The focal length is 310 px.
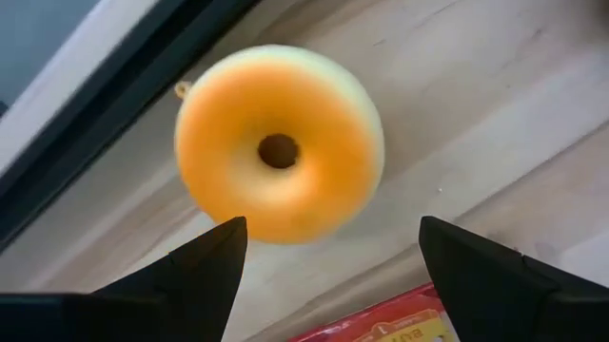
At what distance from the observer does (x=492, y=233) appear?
0.511ft

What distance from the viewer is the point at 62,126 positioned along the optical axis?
128 millimetres

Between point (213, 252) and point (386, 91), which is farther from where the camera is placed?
point (386, 91)

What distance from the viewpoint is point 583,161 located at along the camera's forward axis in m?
0.139

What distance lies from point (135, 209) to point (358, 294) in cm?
13.1

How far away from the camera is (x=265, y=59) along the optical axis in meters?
0.105

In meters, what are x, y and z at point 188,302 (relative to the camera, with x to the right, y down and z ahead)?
(-0.025, 0.027, 0.065)

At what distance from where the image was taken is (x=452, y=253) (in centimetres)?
8.7

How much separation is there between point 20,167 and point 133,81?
72mm

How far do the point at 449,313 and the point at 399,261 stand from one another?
7.5cm

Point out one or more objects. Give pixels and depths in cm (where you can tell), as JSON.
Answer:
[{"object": "orange ring doughnut", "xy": [281, 142]}, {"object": "black frame rail", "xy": [86, 123], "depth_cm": 12.8}]

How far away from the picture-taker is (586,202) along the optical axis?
5.78 inches

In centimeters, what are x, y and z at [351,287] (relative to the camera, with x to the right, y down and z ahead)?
(2.5, 6.4, 17.3)

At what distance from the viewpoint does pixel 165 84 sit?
0.129 metres

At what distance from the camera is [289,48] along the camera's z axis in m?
0.107

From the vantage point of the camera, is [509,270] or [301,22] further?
[301,22]

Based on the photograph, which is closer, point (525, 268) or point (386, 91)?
point (525, 268)

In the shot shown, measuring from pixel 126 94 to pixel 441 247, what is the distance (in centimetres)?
12.9
